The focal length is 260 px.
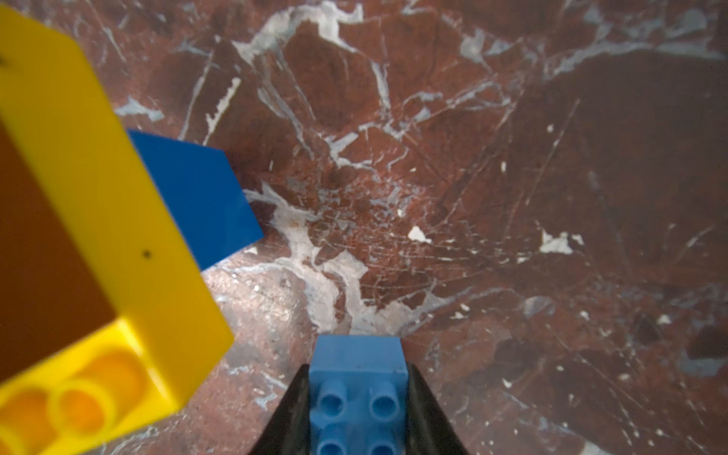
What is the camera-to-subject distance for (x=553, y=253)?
93 millimetres

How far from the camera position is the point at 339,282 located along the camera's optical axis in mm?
96

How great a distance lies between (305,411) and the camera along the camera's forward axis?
0.242 feet

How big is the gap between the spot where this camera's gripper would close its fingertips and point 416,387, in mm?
24

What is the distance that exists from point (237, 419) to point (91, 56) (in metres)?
0.14

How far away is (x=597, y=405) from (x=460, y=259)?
0.08 m

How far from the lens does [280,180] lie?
0.09 metres

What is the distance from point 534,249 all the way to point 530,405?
0.199ft

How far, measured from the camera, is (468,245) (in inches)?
3.67

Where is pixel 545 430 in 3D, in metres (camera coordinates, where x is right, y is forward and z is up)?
(0.078, 0.105, -0.077)

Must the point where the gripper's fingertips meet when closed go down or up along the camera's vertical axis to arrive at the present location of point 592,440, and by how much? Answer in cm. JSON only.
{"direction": "down", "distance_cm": 3.1}

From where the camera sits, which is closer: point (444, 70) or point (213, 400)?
point (444, 70)

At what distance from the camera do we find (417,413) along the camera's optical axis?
0.07 metres

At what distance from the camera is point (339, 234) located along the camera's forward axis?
0.306 feet

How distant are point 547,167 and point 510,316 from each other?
0.05 meters

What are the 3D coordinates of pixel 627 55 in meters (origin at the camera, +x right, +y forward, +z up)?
(0.088, 0.082, 0.052)

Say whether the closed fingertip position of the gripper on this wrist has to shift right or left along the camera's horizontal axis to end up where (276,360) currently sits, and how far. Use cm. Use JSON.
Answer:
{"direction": "left", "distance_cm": 3.2}

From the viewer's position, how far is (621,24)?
0.08m

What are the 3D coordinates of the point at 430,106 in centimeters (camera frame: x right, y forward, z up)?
(2.5, 8.6, 3.8)

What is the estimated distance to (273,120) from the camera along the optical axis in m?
0.09

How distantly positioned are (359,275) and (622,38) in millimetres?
112

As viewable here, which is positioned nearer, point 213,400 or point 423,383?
point 423,383

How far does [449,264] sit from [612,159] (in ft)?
0.21

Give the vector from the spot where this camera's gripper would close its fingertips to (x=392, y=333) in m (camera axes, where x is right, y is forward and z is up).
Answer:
(0.013, 0.004, 0.013)
